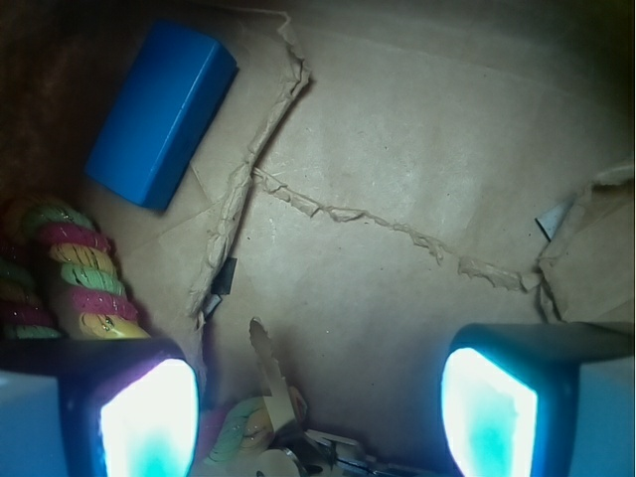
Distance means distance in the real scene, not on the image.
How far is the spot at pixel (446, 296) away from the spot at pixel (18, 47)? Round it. 0.18 m
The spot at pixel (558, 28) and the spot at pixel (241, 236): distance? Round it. 0.13 m
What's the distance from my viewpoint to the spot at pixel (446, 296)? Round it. 0.11 m
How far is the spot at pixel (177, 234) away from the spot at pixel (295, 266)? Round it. 0.05 m
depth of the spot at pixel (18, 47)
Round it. 0.11 m
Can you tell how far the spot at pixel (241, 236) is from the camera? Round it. 0.12 m
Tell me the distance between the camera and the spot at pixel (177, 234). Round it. 0.12 m
